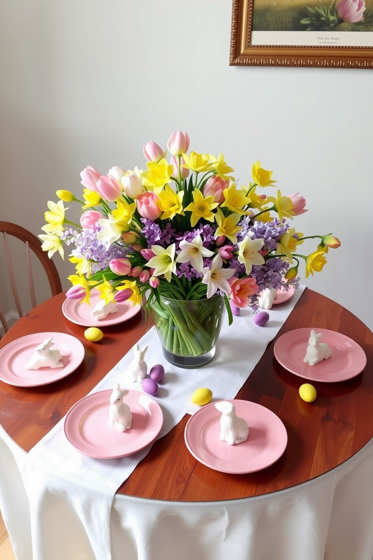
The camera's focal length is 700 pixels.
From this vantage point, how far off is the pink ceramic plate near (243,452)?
1453 mm
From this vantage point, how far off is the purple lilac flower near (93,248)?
1452 mm
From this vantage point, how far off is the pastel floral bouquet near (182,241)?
1421 mm
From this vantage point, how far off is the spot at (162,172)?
1458 mm
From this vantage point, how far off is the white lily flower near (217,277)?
1428 mm
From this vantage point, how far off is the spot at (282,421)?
1537 mm
